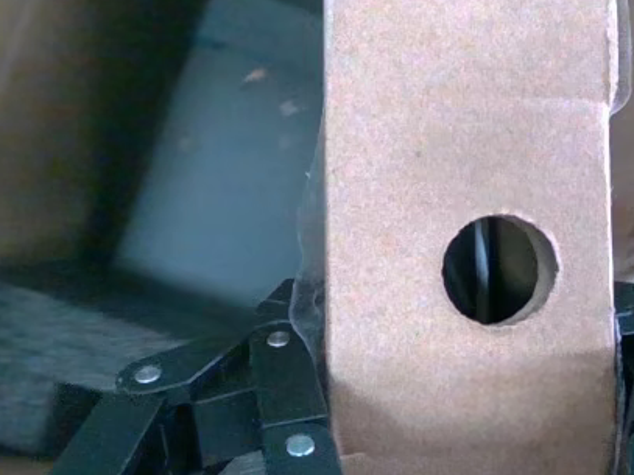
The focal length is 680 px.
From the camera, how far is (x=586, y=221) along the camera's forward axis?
0.374 feet

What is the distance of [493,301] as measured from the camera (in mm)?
125

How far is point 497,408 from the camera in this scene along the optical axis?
11.5 centimetres

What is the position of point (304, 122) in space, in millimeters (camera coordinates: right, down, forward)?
(-7, -77, 458)

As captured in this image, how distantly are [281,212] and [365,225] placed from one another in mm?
351

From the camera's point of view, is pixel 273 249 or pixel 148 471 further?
pixel 273 249

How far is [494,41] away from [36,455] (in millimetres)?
333

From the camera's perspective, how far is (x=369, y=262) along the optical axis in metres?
0.12

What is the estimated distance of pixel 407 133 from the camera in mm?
115

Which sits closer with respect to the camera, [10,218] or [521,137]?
[521,137]

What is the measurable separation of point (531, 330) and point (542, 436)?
0.02 meters

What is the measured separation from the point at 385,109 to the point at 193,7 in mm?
371

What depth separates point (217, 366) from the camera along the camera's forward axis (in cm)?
11.9

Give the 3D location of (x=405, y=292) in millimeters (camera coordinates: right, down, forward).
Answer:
(15, 9, 115)

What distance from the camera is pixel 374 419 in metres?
0.12

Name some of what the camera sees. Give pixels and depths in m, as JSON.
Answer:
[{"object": "cardboard box", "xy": [468, 92], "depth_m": 0.115}]

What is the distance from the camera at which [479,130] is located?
115 millimetres
